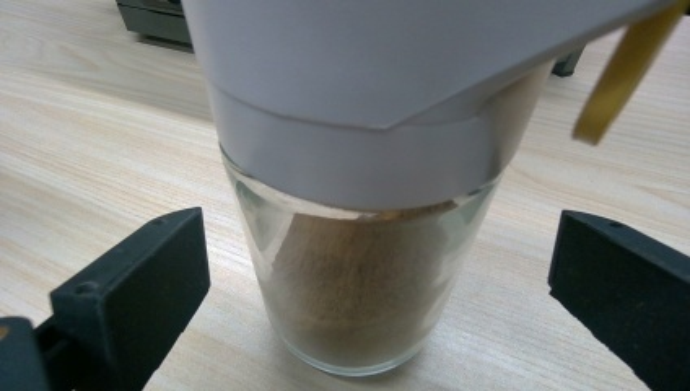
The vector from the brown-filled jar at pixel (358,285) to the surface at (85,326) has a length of 5.3 cm.
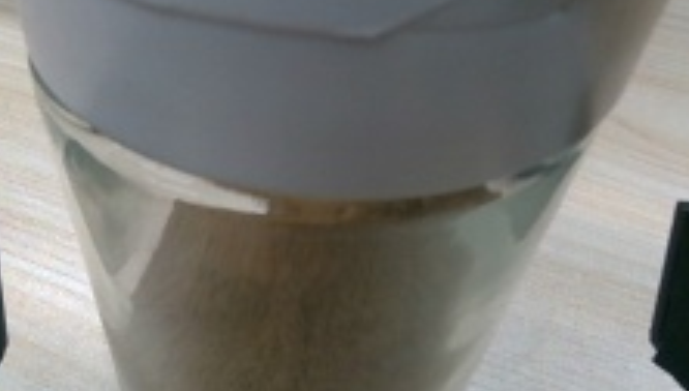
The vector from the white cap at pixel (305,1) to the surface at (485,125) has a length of 2.2 cm.
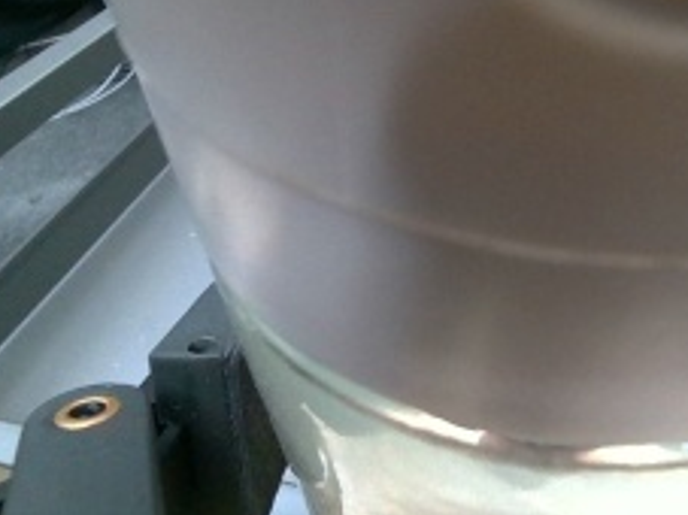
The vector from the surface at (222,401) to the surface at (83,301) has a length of 15.0 cm.
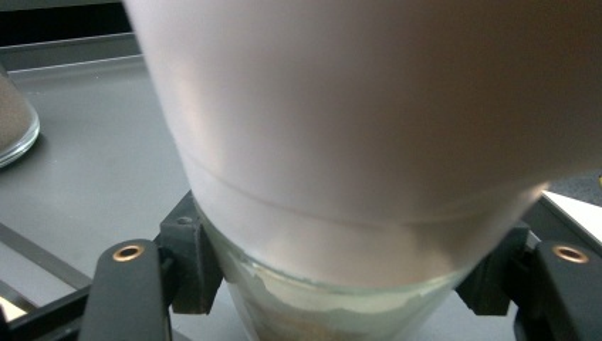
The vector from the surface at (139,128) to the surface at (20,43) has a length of 16.2 cm.
